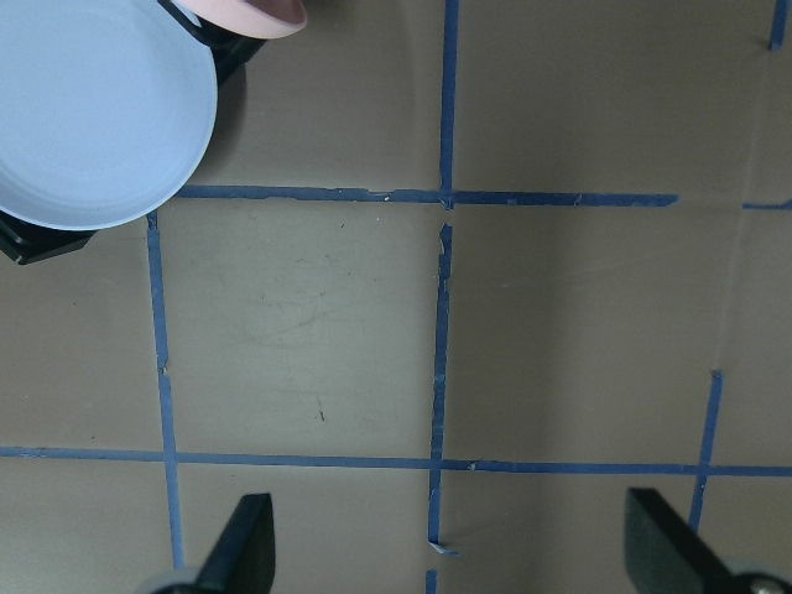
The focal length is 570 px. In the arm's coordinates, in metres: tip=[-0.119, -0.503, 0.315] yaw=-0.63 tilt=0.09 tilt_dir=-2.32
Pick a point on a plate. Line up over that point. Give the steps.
Plate: pixel (108, 98)
Spot straight below the gripper: (420, 290)
Offset right in the picture: about -0.232 m
Offset up in the picture: about 0.155 m
Picture right, in the arm's axes = (cos(yaw), sin(yaw)) = (cos(-0.63), sin(-0.63)) = (0.808, -0.589)
Picture up, in the arm's axes = (-sin(yaw), cos(yaw)) = (0.589, 0.808)
Move = offset right * picture right + offset up * picture up = -0.232 * (0.808, -0.589) + 0.155 * (0.589, 0.808) = (-0.096, 0.262) m
Goal = tip + move = (-0.119, -0.503) + (-0.096, 0.262) = (-0.215, -0.241) m
Distance to move = sqrt((-0.096)^2 + 0.262^2) = 0.279 m
Already lined up (within 0.02 m)? 0.279 >= 0.02, so no
